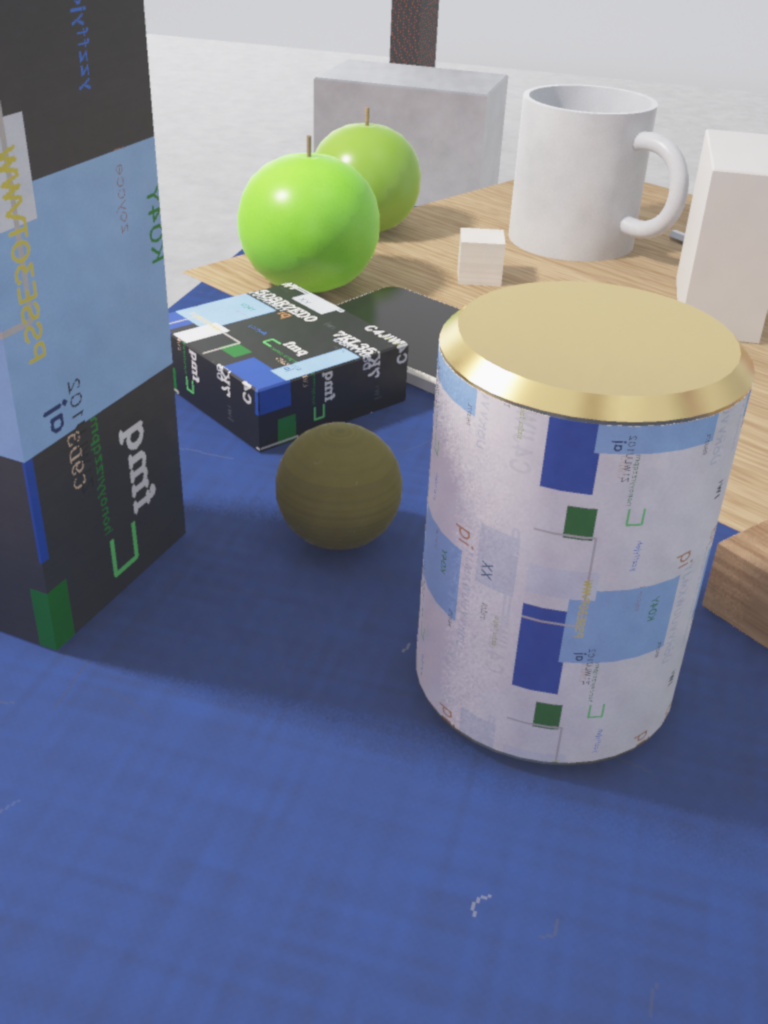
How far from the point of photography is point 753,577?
12.57 inches

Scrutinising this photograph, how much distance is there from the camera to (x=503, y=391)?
22.7 centimetres

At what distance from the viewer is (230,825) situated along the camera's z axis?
26.0cm

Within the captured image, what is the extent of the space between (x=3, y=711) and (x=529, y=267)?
41.0 centimetres

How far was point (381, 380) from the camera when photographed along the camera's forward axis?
43.8cm

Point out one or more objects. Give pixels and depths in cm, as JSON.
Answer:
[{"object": "mug", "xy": [589, 172], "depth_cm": 58.2}, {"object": "box", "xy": [283, 364], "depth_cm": 41.7}]

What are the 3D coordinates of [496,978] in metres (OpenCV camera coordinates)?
(0.024, 0.101, 0.228)

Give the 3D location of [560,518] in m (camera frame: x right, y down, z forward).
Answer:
(0.039, 0.001, 0.235)

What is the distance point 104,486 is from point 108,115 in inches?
4.08

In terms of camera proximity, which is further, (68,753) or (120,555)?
(120,555)

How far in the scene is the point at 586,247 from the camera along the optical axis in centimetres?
60.6

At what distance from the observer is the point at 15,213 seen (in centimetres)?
24.9

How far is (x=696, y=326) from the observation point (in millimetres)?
254

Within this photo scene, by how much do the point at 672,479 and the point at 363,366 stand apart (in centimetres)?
21.6

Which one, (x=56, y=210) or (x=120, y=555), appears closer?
(x=56, y=210)

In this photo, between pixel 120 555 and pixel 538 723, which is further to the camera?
pixel 120 555

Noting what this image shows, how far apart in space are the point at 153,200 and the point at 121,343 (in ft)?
0.135

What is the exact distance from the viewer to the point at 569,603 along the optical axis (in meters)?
0.246
